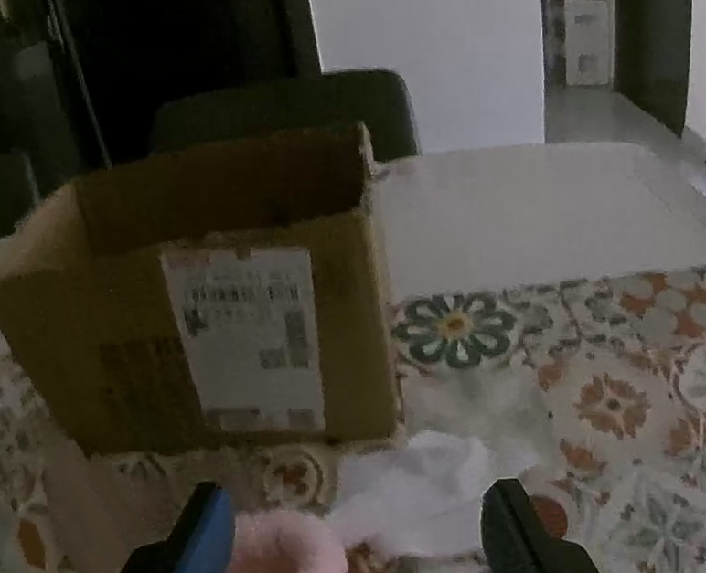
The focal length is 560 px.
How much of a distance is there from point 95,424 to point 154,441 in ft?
0.138

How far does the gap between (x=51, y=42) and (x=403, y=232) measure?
1464 millimetres

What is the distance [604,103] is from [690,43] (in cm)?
87.8

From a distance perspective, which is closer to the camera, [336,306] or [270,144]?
[336,306]

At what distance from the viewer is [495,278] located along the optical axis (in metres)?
0.465

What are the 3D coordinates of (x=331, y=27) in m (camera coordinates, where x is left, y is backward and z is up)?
(0.055, -1.346, 0.668)

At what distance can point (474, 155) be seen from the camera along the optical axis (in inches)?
26.59

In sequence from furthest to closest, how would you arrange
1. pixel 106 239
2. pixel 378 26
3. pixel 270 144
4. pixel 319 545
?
pixel 378 26, pixel 106 239, pixel 270 144, pixel 319 545

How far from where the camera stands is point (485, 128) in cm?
151.0

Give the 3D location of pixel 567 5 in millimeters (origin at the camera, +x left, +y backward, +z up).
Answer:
(-1312, -3023, 1776)

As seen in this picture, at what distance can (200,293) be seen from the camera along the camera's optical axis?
27.7 centimetres

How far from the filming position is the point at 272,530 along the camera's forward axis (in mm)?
242

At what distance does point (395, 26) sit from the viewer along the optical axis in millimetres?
1346

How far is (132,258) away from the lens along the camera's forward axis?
26.5 cm

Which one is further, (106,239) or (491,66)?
(491,66)

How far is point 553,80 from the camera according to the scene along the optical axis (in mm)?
3274

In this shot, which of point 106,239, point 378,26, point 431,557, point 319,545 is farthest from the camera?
point 378,26

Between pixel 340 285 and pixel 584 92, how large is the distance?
11.792 feet

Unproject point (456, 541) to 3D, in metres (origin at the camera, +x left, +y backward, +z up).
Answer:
(-0.055, -0.271, -0.133)

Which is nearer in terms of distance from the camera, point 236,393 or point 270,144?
point 236,393

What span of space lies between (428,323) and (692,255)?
264 millimetres

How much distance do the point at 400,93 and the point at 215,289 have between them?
50.2 cm

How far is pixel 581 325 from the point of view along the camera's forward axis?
401 mm
